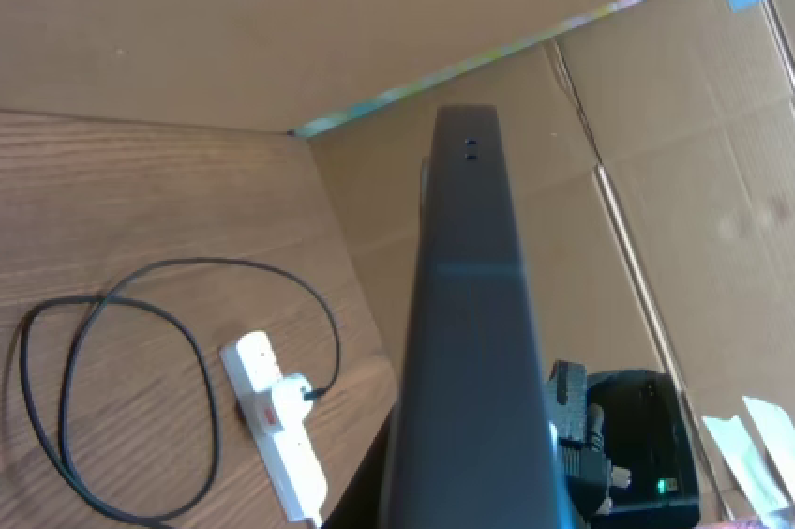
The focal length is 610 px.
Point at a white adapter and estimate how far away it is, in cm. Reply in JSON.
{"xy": [269, 392], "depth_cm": 63.1}
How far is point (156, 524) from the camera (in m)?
0.495
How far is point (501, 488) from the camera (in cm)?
5.8
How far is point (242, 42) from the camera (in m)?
0.559
